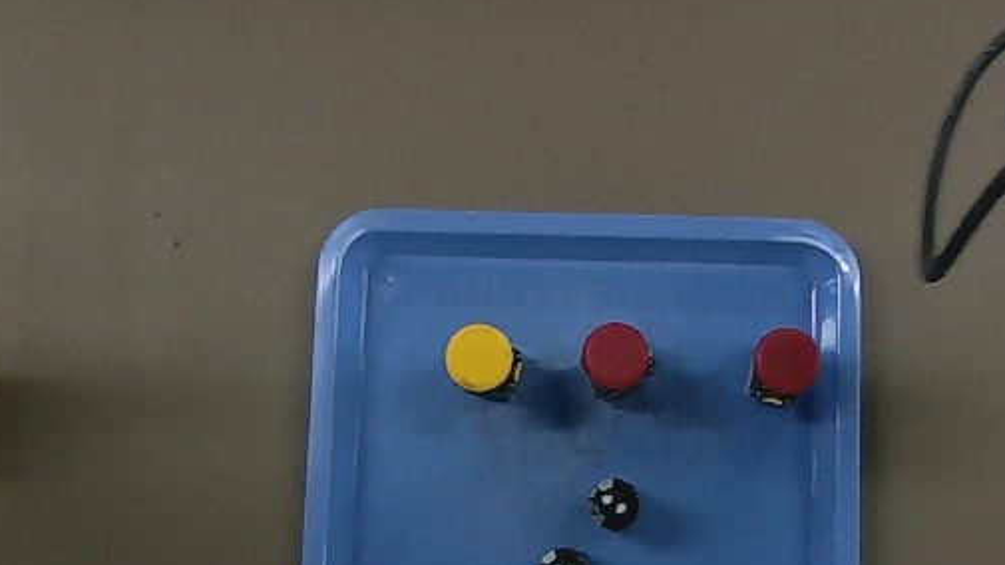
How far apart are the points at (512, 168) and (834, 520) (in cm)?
30.1
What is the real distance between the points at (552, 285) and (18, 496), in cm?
35.4
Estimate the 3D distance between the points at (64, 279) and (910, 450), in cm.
54.1
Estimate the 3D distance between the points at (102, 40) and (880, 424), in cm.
55.6
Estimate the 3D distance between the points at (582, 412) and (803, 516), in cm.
15.1
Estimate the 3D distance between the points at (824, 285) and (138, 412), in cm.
43.5
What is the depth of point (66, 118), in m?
0.873
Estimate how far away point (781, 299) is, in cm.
85.6
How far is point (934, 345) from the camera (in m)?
0.855
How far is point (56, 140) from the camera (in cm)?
87.3
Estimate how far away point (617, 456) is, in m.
0.848
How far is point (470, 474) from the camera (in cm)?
84.7
